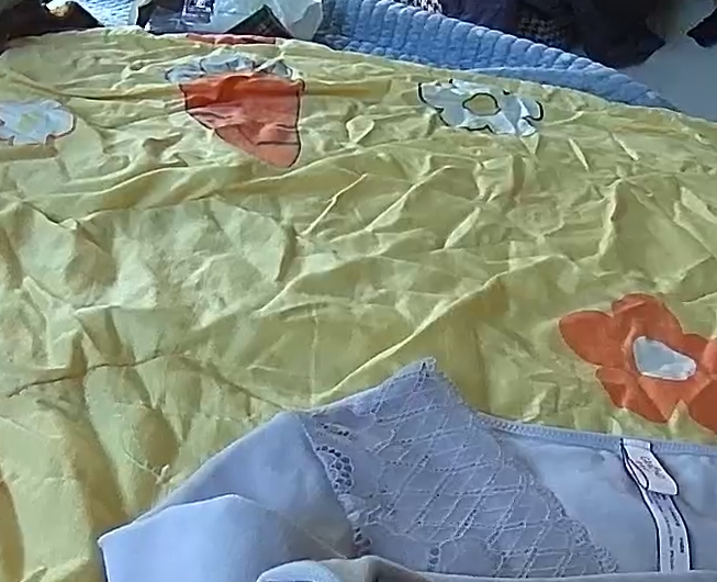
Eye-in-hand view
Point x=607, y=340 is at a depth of 370 mm.
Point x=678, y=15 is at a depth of 1510 mm.
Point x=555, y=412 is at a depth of 321 mm.
